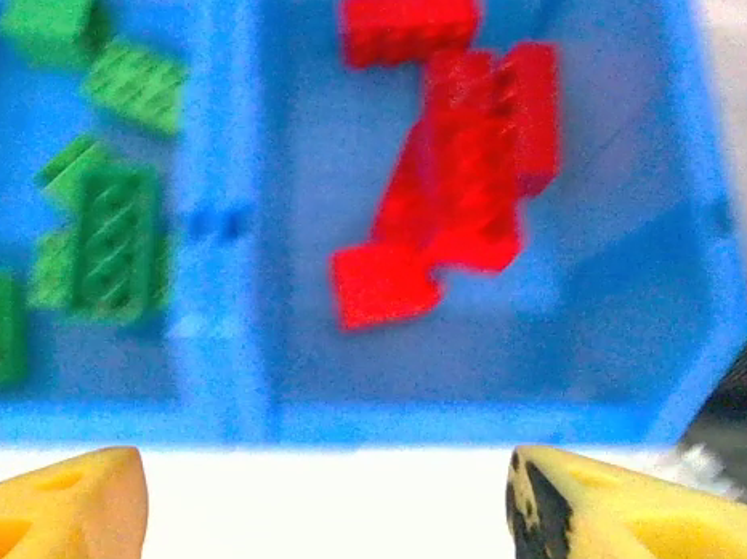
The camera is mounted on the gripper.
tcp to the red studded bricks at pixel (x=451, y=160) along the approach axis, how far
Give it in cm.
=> 15.8cm
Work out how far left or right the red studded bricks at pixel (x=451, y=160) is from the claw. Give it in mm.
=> 49mm to the right
